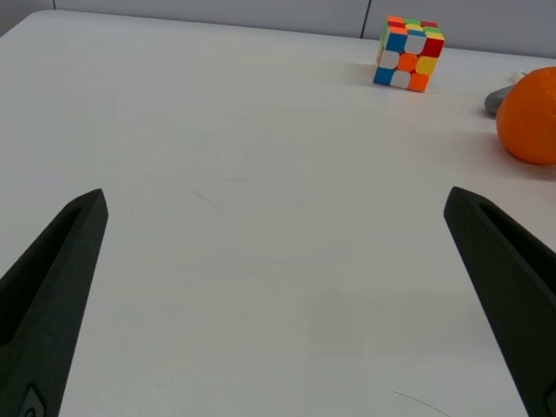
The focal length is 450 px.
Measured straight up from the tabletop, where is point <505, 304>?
approximately 124 mm
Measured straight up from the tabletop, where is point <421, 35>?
approximately 56 mm
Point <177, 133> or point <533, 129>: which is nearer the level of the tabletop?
point <177, 133>
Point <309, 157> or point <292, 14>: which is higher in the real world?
point <292, 14>
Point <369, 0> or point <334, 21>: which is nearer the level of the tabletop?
point <334, 21>
